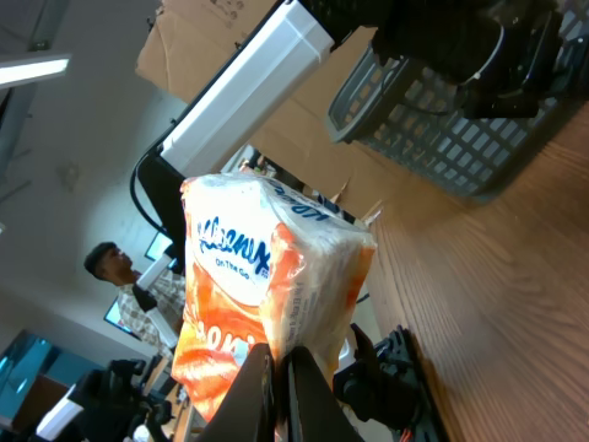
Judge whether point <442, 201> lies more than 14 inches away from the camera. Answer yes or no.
Yes
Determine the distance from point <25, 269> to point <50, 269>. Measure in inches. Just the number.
9.3
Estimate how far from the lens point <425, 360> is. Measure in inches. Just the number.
23.4
